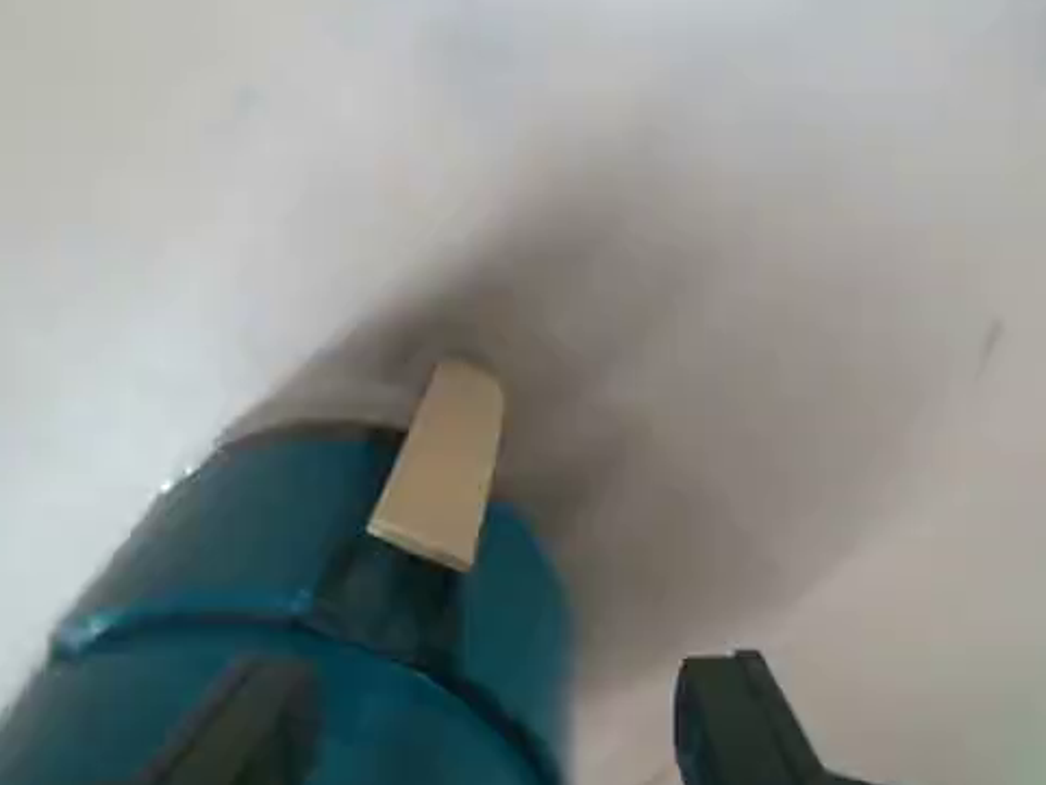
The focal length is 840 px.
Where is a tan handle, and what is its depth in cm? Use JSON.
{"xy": [442, 451], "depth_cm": 31.3}
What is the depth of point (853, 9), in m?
0.32
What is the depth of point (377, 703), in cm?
26.9
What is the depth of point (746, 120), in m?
0.34
